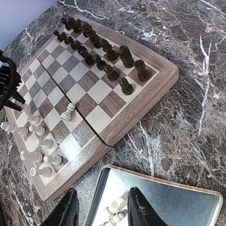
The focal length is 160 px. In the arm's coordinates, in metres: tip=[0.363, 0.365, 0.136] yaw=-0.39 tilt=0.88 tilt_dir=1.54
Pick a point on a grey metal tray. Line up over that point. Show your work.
Grey metal tray: pixel (182, 207)
Spot straight below the gripper: (139, 181)
Gap right in the image ≈ 0.058 m
Gap up in the image ≈ -0.039 m
Image right, in the arm's axes = (cos(yaw), sin(yaw)) = (cos(-0.39), sin(-0.39)) = (0.925, -0.380)
Image up, in the arm's axes = (-sin(yaw), cos(yaw)) = (0.380, 0.925)
Move = gap right × image right + gap up × image up = 0.058 × (0.925, -0.380) + (-0.039) × (0.380, 0.925) = (0.039, -0.058) m
Goal = tip + move = (0.363, 0.365) + (0.039, -0.058) = (0.402, 0.307) m
Length of the move = √(0.039² + (-0.058)²) = 0.070 m
Lined up before moving (within 0.02 m)? 0.070 ≥ 0.02, so no
